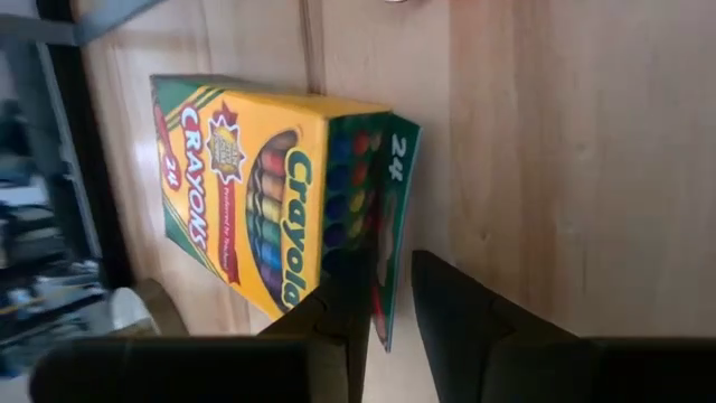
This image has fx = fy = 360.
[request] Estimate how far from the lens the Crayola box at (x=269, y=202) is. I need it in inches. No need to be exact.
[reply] Approximately 4 inches.
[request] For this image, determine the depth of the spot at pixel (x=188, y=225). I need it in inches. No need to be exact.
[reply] Approximately 5 inches.
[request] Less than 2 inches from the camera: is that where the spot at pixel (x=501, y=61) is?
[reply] No.
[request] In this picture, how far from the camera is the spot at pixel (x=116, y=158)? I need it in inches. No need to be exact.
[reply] Approximately 10 inches.
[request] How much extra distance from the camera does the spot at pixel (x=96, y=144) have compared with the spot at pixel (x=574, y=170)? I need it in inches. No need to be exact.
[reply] Approximately 8 inches.
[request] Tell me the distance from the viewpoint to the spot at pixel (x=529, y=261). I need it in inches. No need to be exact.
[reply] Approximately 3 inches.
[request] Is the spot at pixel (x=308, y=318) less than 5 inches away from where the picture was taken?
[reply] Yes.
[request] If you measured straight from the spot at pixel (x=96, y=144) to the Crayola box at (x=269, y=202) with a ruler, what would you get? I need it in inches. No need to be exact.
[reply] Approximately 10 inches.
